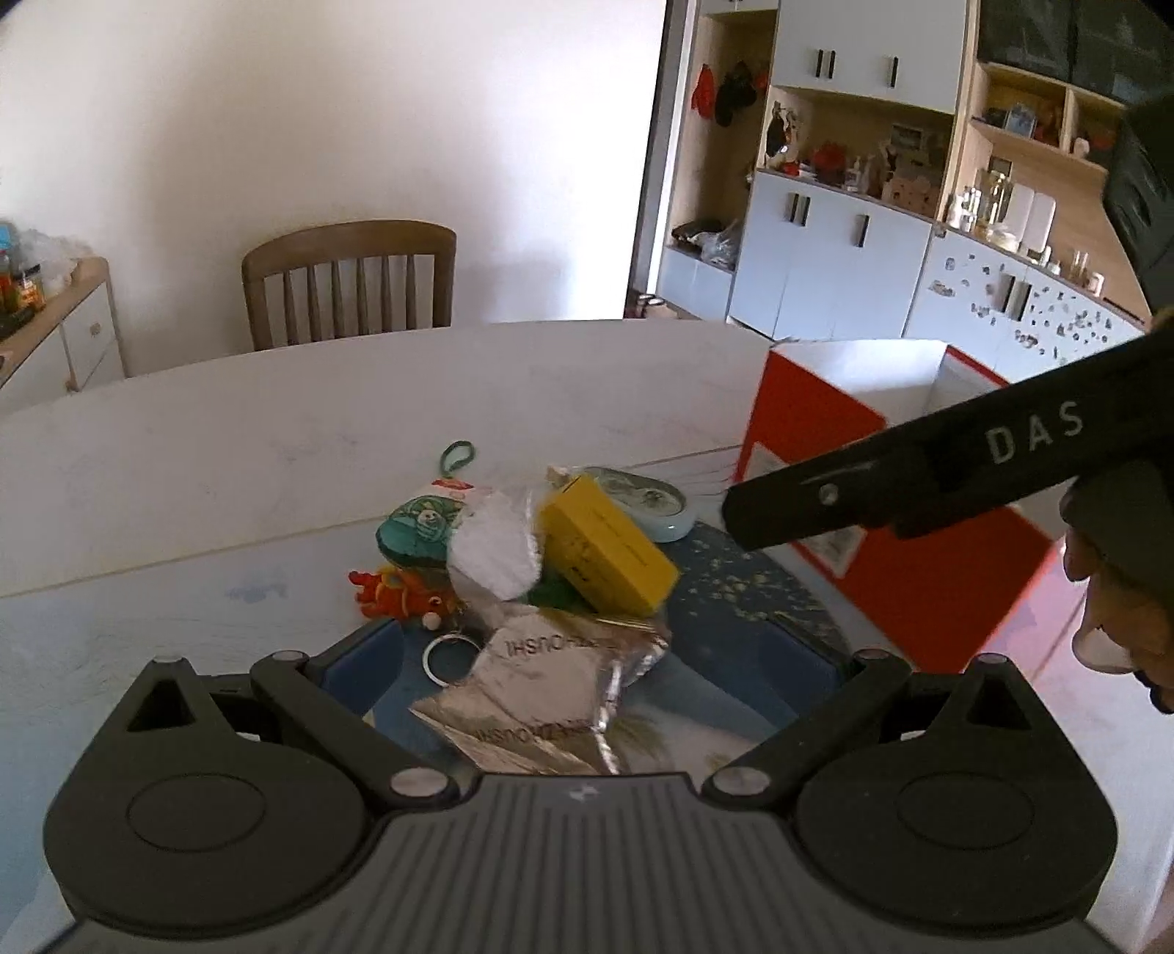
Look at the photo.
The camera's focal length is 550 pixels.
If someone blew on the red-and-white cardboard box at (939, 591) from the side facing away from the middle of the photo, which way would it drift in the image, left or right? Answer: left
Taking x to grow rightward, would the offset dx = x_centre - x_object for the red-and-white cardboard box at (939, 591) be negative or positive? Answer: negative
